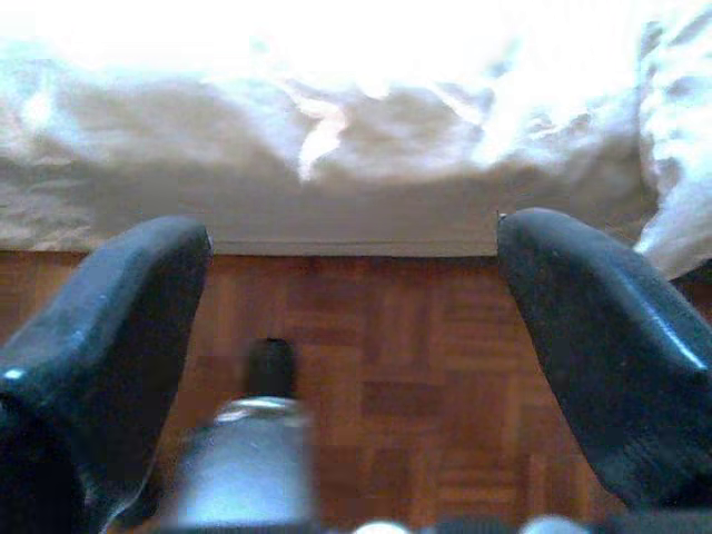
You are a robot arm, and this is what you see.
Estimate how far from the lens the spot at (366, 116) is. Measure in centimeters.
30.2

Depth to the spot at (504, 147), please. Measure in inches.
11.9

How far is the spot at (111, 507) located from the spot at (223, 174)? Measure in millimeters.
288

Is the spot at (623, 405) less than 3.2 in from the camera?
Yes.

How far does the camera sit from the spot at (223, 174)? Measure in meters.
0.328

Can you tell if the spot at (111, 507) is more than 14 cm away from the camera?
No.

